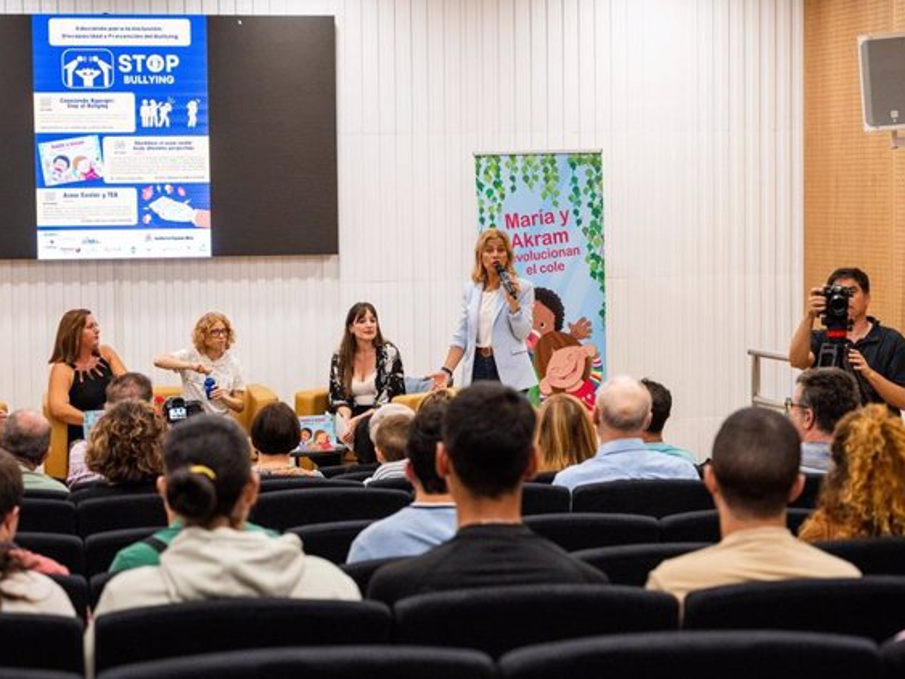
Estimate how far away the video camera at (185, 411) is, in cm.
878.1
